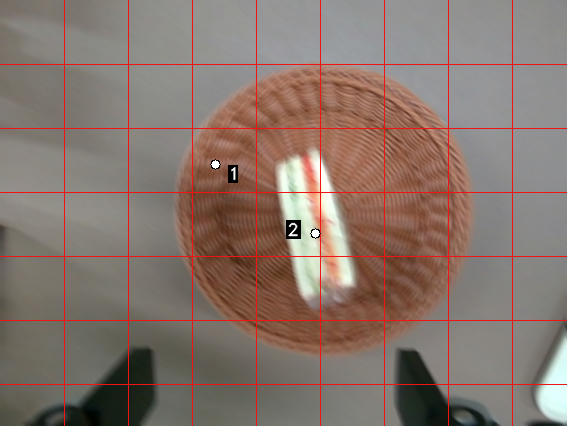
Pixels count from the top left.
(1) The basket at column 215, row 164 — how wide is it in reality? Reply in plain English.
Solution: The breadth of the basket at column 215, row 164 is about 0.292 m.
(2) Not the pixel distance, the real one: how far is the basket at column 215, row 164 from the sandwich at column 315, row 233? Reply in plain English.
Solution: Measured in 3D, the distance from the basket at column 215, row 164 to the sandwich at column 315, row 233 is 0.136 m.
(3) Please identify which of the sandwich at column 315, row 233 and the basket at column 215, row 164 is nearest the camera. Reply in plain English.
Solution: In this photo, of the sandwich at column 315, row 233 and the basket at column 215, row 164, the one closer to the camera is the sandwich.
